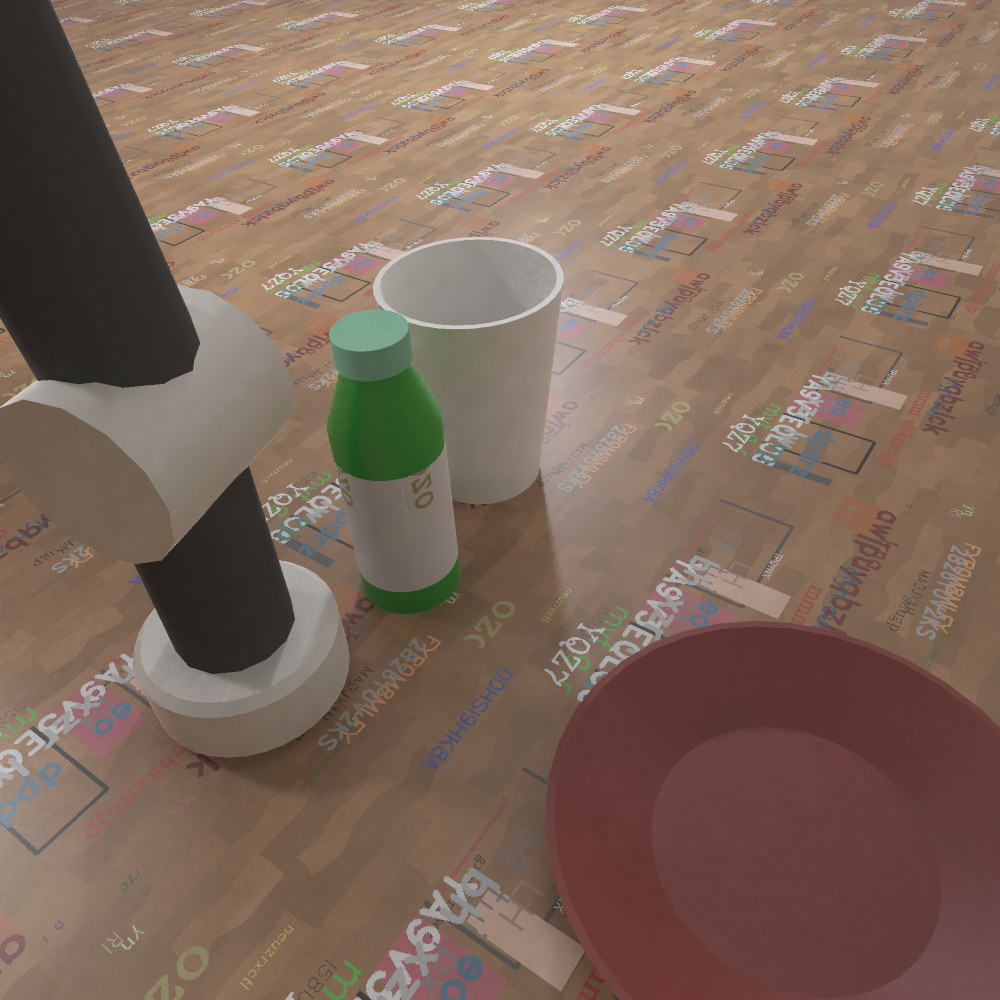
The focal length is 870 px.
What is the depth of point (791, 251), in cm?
64.1
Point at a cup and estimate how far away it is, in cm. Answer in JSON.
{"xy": [485, 359], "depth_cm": 38.0}
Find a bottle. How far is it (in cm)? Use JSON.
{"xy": [391, 465], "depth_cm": 33.9}
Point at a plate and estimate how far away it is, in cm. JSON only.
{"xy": [779, 823], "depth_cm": 31.1}
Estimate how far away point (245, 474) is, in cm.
29.8
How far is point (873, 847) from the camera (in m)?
0.302
